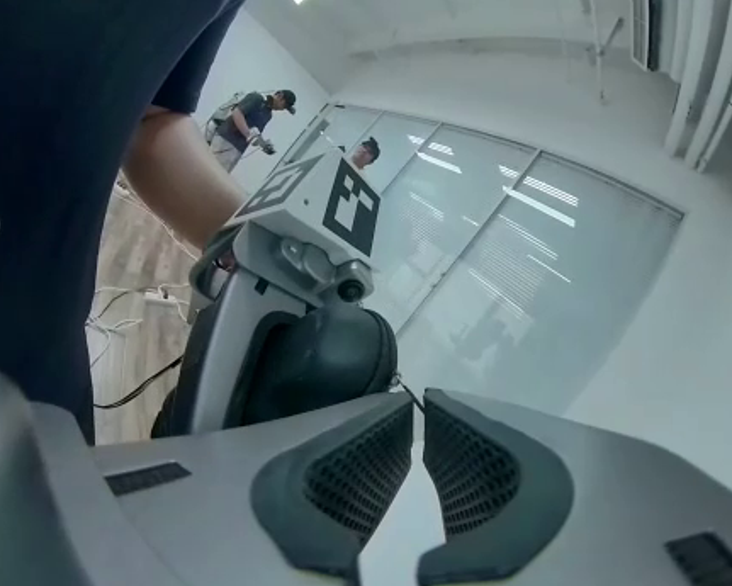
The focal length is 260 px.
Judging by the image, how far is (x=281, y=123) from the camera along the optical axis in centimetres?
378.6

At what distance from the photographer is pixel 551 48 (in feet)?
4.61

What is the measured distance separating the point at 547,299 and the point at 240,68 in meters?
4.76

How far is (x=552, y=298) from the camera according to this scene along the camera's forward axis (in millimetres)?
1226

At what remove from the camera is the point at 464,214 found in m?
1.75

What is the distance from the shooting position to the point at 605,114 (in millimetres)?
1108

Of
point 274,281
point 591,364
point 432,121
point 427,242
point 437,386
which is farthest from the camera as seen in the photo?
point 432,121

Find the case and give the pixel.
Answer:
(313,360)

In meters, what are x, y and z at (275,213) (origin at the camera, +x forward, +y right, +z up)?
(0.134, -0.049, 0.042)

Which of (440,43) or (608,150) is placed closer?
(608,150)

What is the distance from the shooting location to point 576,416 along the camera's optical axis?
3.230ft

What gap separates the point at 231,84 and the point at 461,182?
12.230 feet

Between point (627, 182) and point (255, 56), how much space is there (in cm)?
480.4

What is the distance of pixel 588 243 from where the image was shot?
113.7 centimetres

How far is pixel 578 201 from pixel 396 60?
374.5cm

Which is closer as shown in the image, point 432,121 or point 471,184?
point 471,184

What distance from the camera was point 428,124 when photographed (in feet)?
7.47

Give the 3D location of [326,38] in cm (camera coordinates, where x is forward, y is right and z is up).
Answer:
(311.5, -86.8, 411.7)
